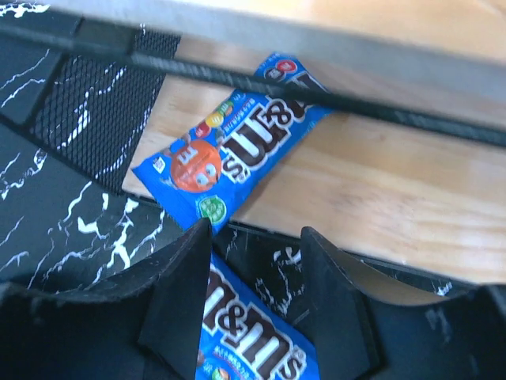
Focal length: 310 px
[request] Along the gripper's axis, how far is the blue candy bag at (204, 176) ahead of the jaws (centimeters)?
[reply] 4.3
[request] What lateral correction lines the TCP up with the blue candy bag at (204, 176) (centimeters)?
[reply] 2.8 left
